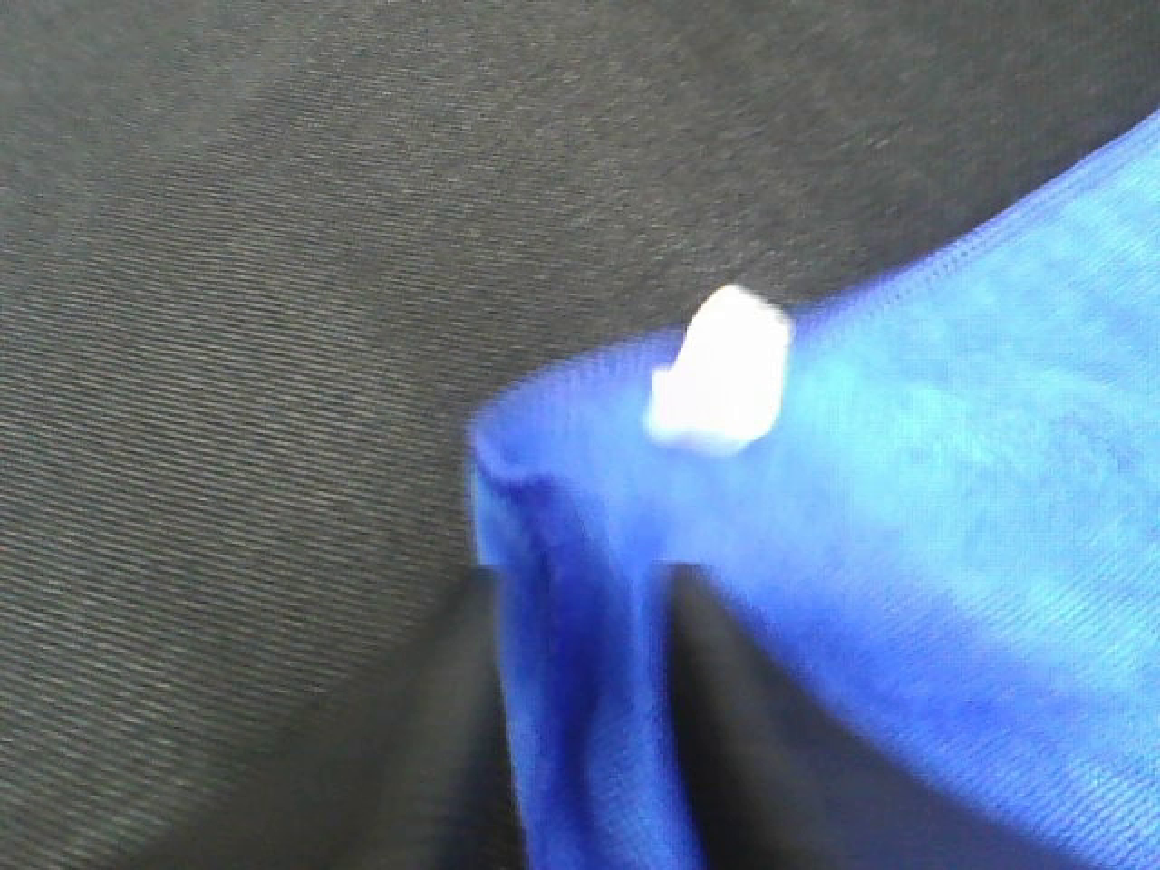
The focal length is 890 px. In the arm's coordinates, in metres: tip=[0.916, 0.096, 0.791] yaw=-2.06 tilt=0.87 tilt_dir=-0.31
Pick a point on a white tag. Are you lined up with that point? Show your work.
White tag: pixel (724, 372)
Spot straight below the gripper: (628, 699)
Offset right in the image ≈ 0.023 m
Offset up in the image ≈ 0.055 m
Image right, in the arm's axes = (cos(yaw), sin(yaw)) = (cos(-2.06), sin(-2.06)) = (-0.470, -0.883)
Image up, in the arm's axes = (-sin(yaw), cos(yaw)) = (0.883, -0.470)
Move = offset right × image right + offset up × image up = 0.023 × (-0.470, -0.883) + 0.055 × (0.883, -0.470) = (0.038, -0.046) m
Goal = tip + move = (0.916, 0.096) + (0.038, -0.046) = (0.954, 0.050) m
Length of the move = √(0.038² + (-0.046)²) = 0.060 m
Lined up (within 0.02 m)? 0.060 ≥ 0.02, so no
